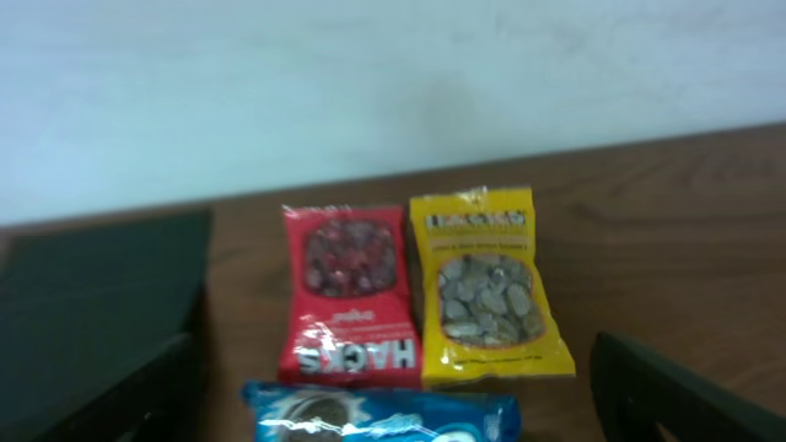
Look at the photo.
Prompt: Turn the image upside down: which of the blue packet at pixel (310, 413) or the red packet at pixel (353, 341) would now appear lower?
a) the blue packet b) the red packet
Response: b

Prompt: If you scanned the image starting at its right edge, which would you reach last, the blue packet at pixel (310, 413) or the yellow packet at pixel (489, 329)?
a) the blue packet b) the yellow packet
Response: a

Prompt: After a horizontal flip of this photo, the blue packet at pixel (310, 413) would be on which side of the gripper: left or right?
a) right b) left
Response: a

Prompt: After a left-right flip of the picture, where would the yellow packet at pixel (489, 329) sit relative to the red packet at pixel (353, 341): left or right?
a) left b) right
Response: a

